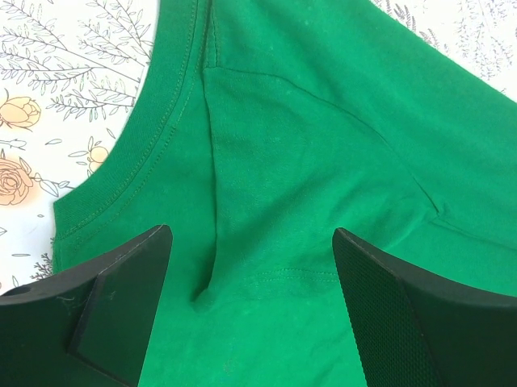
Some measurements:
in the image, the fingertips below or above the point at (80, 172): below
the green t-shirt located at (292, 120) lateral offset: right: 1 in
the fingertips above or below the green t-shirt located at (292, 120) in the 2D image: below
